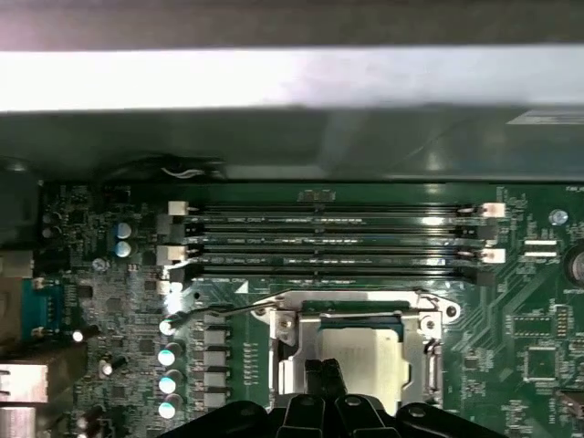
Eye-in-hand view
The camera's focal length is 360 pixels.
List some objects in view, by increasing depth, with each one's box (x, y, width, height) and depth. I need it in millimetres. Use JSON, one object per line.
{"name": "silver cylindrical capacitor", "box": [99, 356, 29, 21], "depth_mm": 171}
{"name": "silver cylindrical capacitor", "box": [72, 325, 28, 18], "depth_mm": 172}
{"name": "silver cylindrical capacitor", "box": [159, 370, 25, 24], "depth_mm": 174}
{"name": "silver cylindrical capacitor", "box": [158, 342, 25, 25], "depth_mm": 174}
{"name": "silver cylindrical capacitor", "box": [115, 222, 18, 18], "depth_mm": 174}
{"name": "silver cylindrical capacitor", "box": [114, 241, 20, 17], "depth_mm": 174}
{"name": "silver cylindrical capacitor", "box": [159, 311, 32, 25], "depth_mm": 175}
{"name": "silver cylindrical capacitor", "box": [159, 394, 23, 25], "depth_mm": 175}
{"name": "silver cylindrical capacitor", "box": [77, 404, 28, 26], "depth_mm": 176}
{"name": "black RAM slot", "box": [182, 214, 284, 14], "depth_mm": 177}
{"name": "black RAM slot", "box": [182, 232, 302, 16], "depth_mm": 179}
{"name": "black RAM slot", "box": [192, 253, 280, 16], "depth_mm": 179}
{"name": "silver cylindrical capacitor", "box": [42, 226, 20, 13], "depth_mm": 181}
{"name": "green motherboard", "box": [35, 182, 549, 256], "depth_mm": 182}

